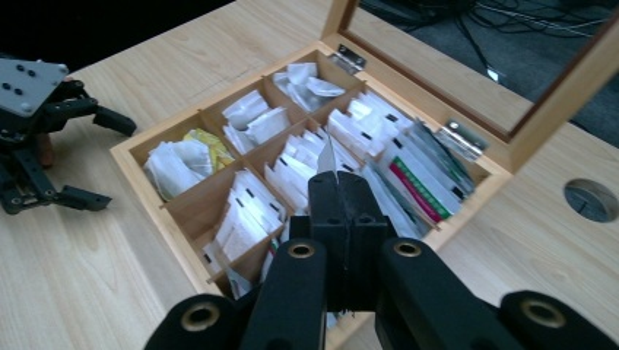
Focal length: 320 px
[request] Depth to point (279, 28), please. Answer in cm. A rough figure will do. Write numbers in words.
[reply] Forty-eight centimetres.
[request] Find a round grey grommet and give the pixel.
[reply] (591, 199)
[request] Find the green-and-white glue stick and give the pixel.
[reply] Not in view.
